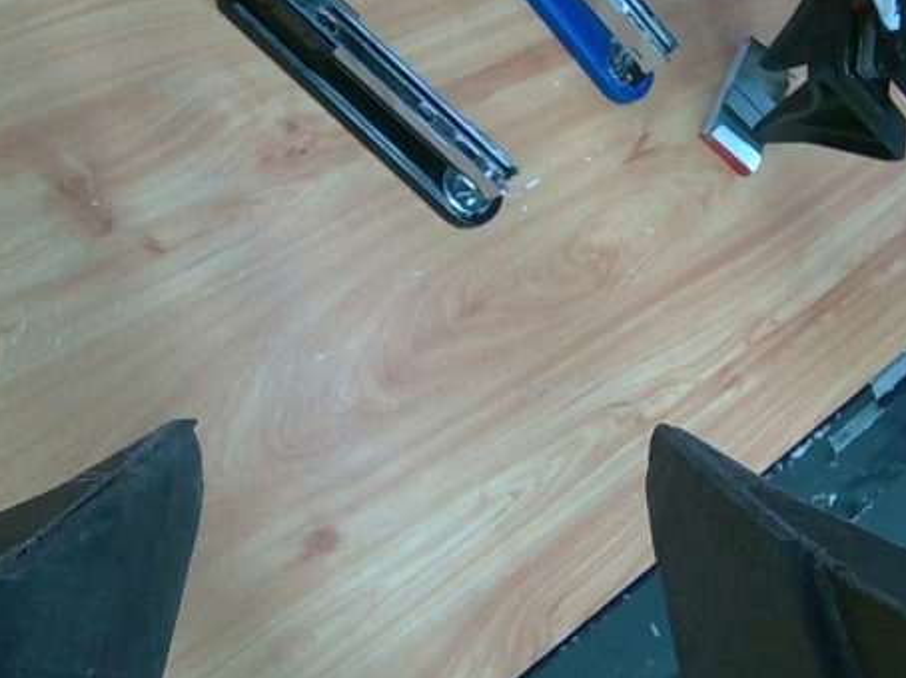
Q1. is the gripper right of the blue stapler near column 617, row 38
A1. Nope

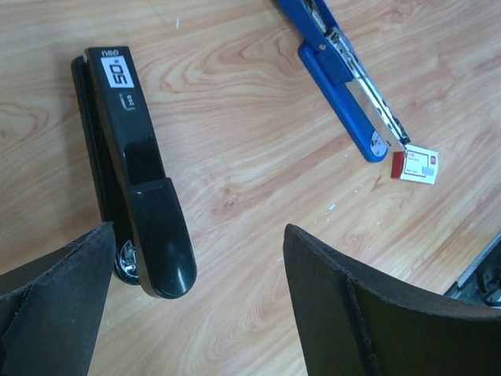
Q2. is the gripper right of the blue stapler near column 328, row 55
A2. Nope

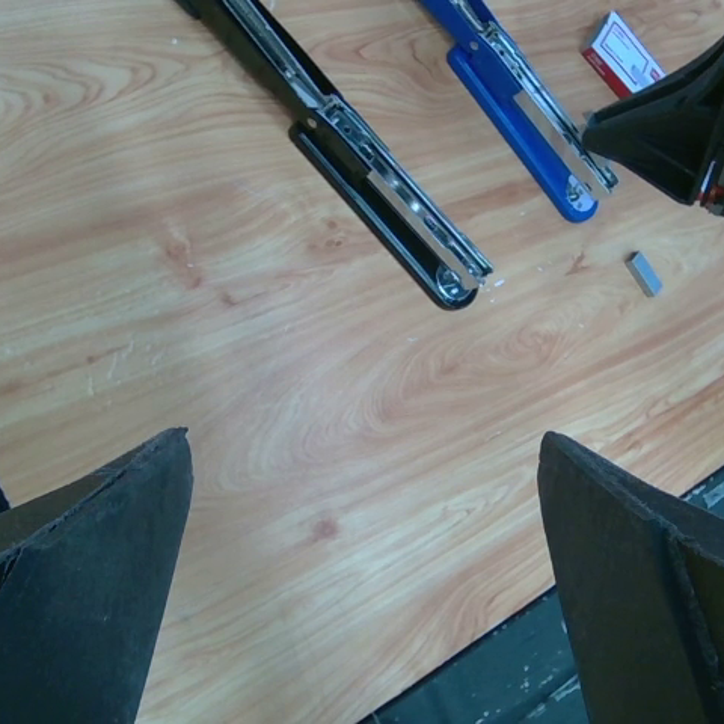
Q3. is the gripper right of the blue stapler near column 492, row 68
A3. Nope

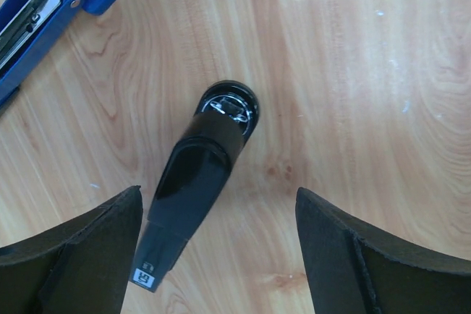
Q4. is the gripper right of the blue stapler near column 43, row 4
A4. Yep

